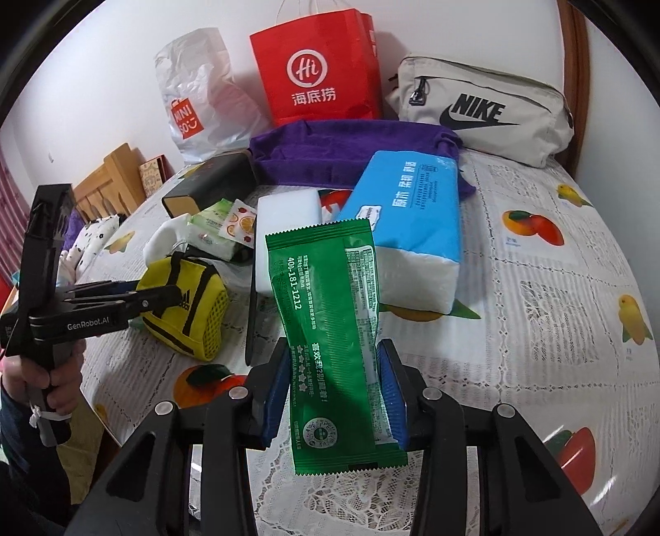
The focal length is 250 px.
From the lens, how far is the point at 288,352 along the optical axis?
10.7 centimetres

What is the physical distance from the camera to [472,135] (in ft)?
1.111

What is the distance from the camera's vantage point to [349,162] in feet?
0.909

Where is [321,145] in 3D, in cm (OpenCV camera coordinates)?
(-2.5, -24.5, 41.4)

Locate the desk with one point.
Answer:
(557, 289)

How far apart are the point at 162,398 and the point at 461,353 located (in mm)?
228

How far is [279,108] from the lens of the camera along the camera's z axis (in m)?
0.450

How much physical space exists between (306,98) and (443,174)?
38.8 cm

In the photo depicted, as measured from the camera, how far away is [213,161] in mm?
307

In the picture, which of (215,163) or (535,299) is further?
(215,163)

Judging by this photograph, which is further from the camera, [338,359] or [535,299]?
[535,299]

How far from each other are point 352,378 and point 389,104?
20.37 inches

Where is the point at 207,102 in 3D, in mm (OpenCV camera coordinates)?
(-261, -362, 373)

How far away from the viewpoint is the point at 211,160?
31.1 cm

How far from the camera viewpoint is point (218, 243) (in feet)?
0.690

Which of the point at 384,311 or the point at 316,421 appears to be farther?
the point at 384,311

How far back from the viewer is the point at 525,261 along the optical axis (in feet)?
0.620

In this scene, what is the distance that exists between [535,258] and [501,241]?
0.133 feet

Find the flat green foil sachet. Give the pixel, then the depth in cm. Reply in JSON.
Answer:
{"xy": [330, 326], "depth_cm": 11.0}
